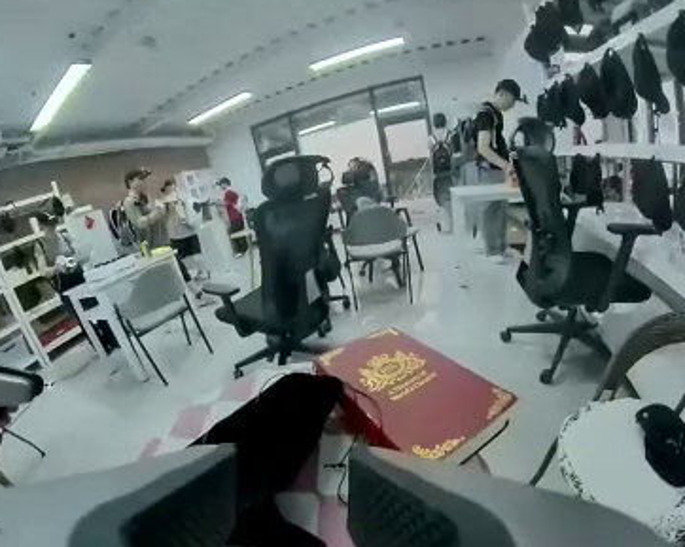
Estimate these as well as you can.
pixel (101, 201) distance from lens: 3.45 meters.
pixel (184, 110) range from camera: 3.79 meters.
camera proximity pixel (390, 311) vs pixel (184, 307): Pixel (184, 307).
distance from camera to pixel (411, 313): 2.12 meters.
range to pixel (133, 409): 1.39 meters.
line length pixel (411, 313) to pixel (184, 110): 4.42 meters.
pixel (63, 364) depth from viewpoint: 2.05 meters.
